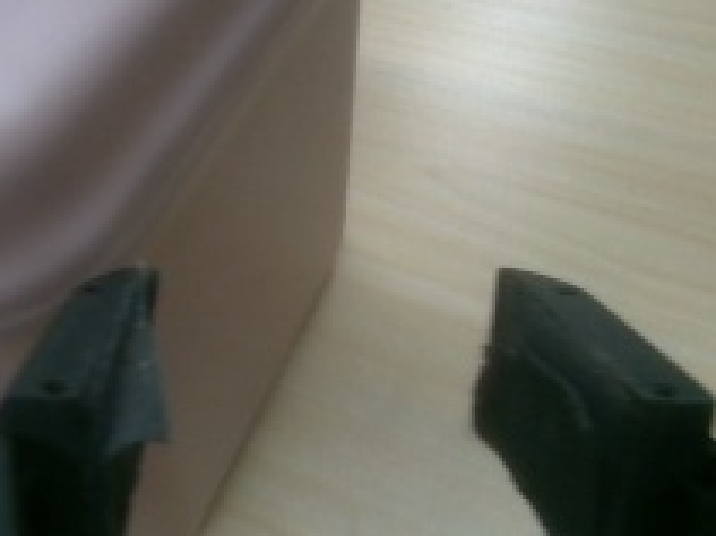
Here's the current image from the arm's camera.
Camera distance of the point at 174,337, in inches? 5.5
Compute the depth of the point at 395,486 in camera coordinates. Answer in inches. 8.5
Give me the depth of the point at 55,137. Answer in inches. 3.8
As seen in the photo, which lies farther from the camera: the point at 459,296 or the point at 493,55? point at 493,55
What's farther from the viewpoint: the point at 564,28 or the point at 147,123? point at 564,28
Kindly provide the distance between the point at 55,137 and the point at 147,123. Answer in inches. 0.8
